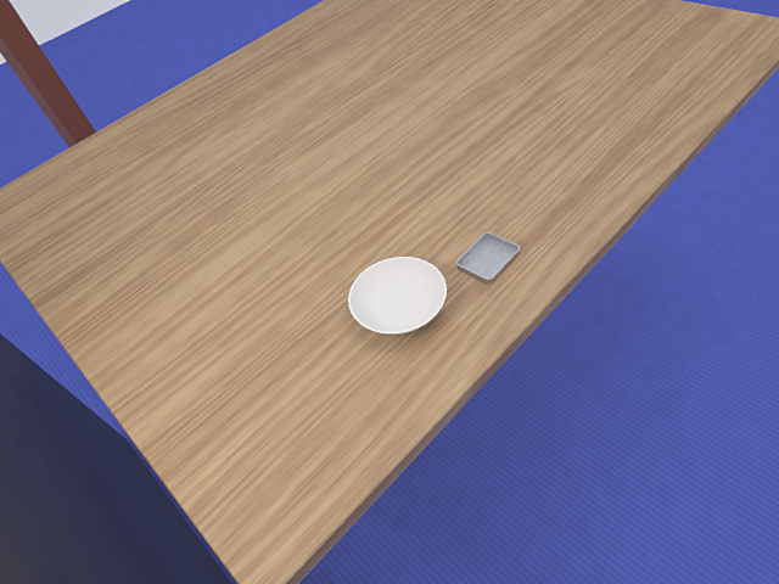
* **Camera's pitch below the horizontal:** 49°
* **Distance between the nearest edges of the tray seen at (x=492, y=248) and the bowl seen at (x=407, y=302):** 4 centimeters
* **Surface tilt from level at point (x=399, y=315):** 0°
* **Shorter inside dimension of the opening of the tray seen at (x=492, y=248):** 6 centimeters
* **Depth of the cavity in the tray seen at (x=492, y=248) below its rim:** 1 centimeter
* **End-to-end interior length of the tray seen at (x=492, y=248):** 8 centimeters
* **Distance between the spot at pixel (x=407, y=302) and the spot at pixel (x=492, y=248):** 16 centimeters
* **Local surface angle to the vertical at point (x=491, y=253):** 90°
